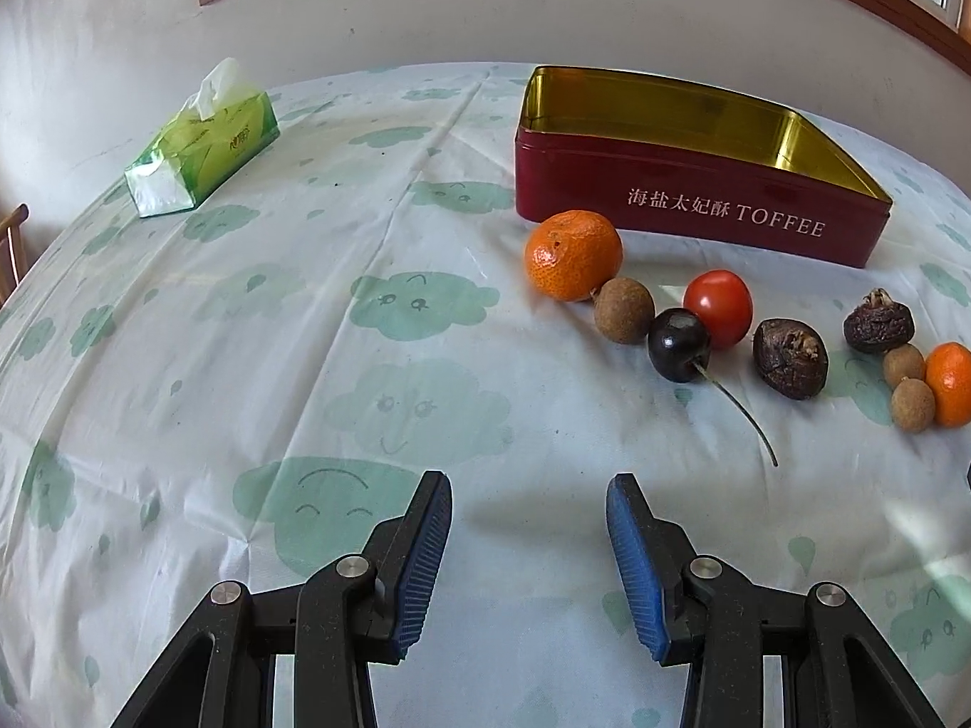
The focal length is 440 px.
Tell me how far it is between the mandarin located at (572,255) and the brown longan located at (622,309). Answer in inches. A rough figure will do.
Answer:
1 in.
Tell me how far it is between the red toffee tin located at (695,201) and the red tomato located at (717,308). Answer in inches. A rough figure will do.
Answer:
3 in.
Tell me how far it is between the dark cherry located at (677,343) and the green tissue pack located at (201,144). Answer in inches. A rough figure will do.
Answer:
15 in.
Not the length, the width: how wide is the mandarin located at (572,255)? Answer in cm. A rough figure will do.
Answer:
4 cm.
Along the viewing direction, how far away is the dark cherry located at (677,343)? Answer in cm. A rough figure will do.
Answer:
15 cm.
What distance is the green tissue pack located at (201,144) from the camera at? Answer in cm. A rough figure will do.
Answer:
24 cm.
